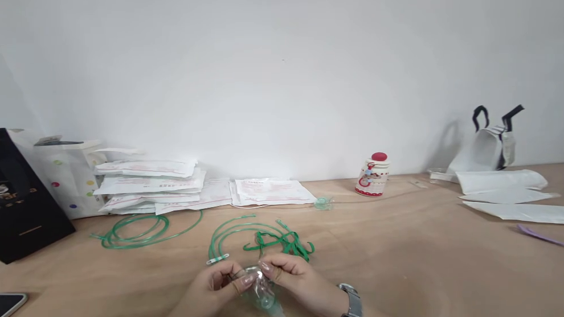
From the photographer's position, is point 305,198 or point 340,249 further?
point 305,198

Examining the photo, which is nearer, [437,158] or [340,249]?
[340,249]

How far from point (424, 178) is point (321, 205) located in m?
0.53

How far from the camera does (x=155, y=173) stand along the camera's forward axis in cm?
41.1

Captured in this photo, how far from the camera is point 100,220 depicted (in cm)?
39.1

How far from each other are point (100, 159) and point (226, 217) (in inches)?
16.10

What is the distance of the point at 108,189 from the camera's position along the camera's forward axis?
0.37 m

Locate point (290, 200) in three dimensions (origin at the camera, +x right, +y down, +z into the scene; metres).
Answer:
(0.022, 0.170, 0.566)

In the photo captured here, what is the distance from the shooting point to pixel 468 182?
708mm

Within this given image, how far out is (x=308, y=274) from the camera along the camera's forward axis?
227mm

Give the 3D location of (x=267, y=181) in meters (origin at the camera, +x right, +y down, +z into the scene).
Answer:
(-0.058, 0.113, 0.669)

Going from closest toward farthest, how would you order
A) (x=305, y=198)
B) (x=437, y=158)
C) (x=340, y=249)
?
(x=340, y=249) < (x=305, y=198) < (x=437, y=158)

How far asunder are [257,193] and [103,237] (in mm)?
409

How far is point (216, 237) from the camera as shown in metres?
0.38

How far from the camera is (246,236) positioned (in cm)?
40.7

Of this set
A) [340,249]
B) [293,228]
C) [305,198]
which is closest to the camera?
[340,249]

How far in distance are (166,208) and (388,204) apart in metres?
0.65

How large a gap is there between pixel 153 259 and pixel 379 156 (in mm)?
678

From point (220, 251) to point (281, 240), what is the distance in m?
0.13

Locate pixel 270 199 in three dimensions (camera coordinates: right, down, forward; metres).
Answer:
(-0.038, 0.165, 0.550)

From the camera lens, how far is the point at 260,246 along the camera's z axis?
0.38m

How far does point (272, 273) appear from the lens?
0.749ft
